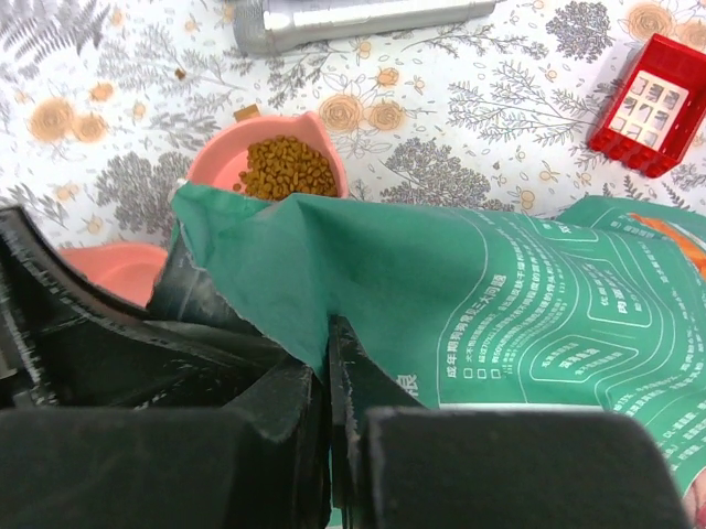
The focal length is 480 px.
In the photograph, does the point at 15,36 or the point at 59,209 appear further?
the point at 15,36

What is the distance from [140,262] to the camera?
38.3cm

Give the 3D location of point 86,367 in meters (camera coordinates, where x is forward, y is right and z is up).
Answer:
(0.156, -0.090, -0.035)

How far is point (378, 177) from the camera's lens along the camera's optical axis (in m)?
0.420

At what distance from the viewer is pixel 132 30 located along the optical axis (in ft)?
1.518

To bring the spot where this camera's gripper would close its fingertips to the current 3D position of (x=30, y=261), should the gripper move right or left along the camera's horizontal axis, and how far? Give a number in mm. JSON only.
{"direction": "left", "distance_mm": 87}

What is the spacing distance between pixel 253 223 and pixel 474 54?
1.249 feet

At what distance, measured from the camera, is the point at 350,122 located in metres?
0.432

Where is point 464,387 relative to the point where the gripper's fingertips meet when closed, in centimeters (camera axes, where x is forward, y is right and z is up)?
(1.5, 4.6, -2.2)

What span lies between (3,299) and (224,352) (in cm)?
7.9

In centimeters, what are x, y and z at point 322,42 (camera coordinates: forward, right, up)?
(45.0, -2.9, 20.9)

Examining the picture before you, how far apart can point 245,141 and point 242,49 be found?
0.104 meters

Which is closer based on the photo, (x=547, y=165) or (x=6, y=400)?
(x=6, y=400)

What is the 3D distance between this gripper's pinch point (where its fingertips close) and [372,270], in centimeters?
2.3

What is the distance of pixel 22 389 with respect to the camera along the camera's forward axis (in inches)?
5.44

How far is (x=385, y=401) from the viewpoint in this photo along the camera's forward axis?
8.3cm

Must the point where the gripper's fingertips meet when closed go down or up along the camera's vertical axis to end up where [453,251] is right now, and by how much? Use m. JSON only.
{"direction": "up", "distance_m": 0.024}

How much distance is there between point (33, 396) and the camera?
0.138 m

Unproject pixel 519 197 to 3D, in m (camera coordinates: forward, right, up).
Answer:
(0.411, 0.140, 0.056)

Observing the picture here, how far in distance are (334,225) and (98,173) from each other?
0.374 metres

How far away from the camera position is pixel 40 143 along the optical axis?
441 mm

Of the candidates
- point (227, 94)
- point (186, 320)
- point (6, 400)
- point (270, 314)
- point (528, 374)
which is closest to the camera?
point (270, 314)

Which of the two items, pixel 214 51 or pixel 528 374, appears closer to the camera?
pixel 528 374

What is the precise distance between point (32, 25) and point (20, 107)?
9.2cm

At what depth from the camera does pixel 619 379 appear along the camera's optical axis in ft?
0.574

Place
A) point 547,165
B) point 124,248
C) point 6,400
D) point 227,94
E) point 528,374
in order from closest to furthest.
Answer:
point 6,400
point 528,374
point 124,248
point 547,165
point 227,94

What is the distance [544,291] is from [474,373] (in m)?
0.036
